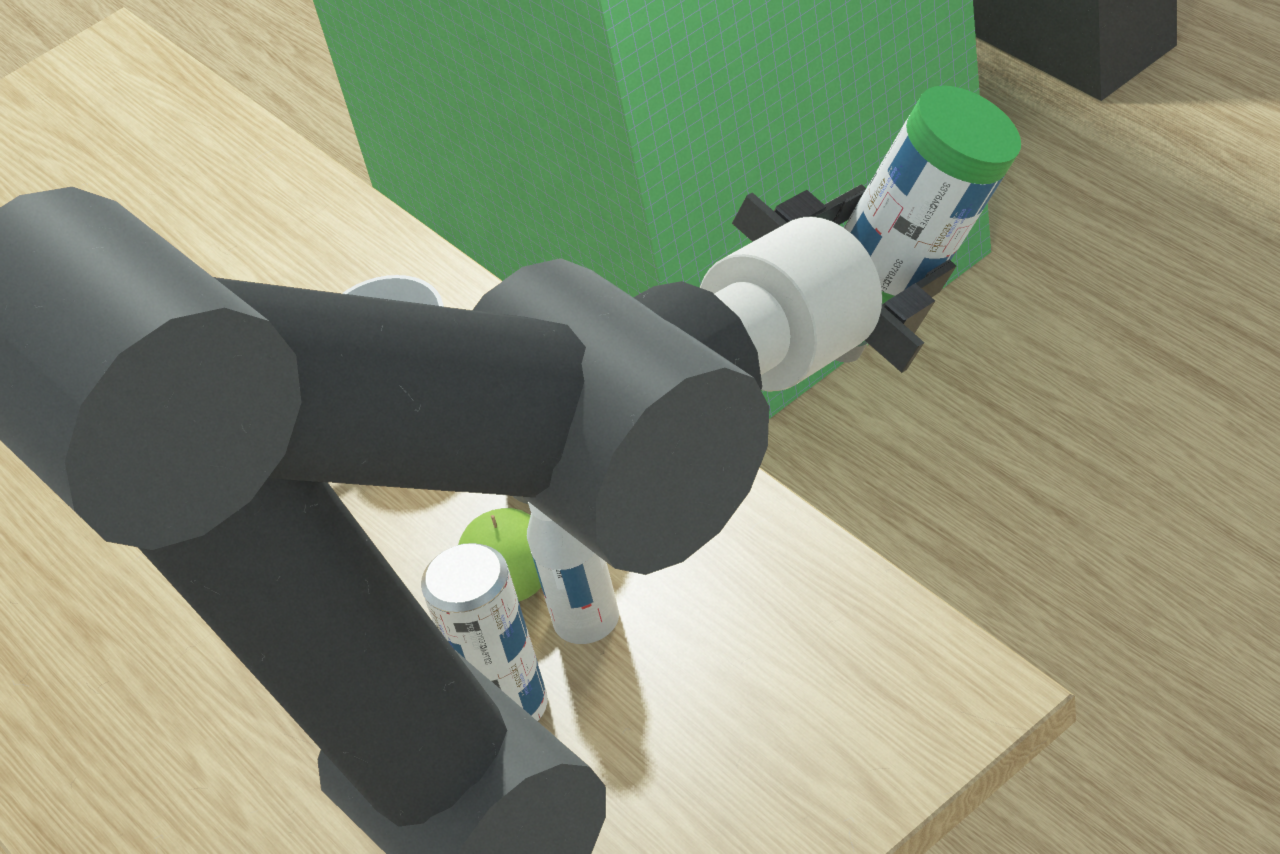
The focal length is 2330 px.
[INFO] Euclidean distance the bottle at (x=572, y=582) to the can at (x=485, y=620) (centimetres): 10
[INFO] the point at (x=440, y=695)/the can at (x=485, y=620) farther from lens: can at (x=485, y=620)
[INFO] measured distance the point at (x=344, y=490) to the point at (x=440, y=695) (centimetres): 55
